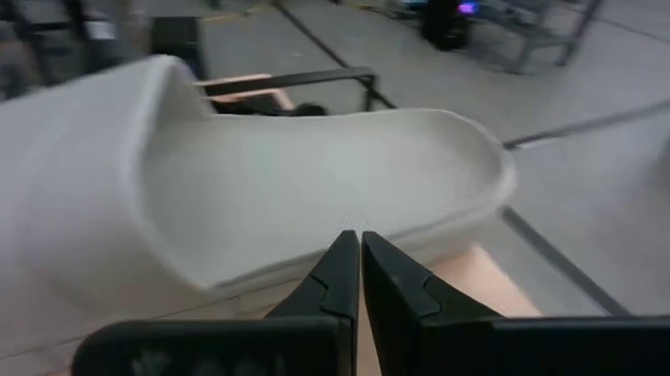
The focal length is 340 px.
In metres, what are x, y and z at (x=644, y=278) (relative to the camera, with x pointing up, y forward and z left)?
(-0.364, 1.379, -1.245)

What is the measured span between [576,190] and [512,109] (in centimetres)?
83.4

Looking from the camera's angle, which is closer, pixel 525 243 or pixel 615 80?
pixel 525 243

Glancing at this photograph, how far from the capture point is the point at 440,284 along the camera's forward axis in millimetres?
71

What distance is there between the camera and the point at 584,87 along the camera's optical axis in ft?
8.901

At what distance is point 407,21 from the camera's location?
12.208ft

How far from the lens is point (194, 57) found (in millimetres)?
1658

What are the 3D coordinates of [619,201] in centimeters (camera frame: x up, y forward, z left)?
(-6.7, 172.2, -143.7)

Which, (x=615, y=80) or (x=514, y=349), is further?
(x=615, y=80)

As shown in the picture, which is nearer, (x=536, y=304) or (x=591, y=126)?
(x=536, y=304)

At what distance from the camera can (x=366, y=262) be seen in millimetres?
92

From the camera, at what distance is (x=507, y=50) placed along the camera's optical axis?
3091mm

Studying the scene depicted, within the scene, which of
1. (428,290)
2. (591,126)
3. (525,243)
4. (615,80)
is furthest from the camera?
(615,80)

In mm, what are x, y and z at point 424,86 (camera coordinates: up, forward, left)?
(769, 2589, -672)

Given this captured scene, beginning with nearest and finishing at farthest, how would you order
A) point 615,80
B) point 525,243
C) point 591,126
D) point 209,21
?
point 525,243 < point 591,126 < point 615,80 < point 209,21

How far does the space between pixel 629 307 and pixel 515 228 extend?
18.66 inches

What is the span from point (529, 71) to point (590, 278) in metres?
2.147

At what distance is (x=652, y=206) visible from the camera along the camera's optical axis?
1.698 metres

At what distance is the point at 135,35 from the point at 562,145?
2337 millimetres

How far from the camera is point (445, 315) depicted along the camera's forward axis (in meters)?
0.059

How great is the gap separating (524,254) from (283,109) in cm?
136.8

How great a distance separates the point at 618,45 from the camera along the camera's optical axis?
11.139 feet

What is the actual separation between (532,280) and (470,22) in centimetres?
252.8
